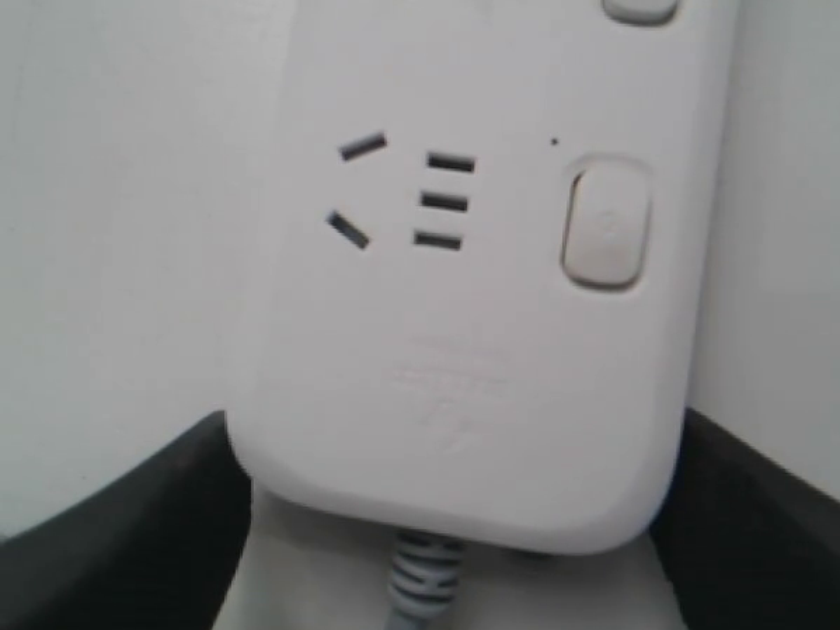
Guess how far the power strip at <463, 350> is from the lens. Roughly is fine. 10 centimeters.
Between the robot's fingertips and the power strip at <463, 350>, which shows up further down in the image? The robot's fingertips.
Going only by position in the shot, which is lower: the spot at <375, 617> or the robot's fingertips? The spot at <375, 617>.
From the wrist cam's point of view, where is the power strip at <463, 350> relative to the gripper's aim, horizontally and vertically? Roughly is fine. 0 centimeters to the right; 3 centimeters up.
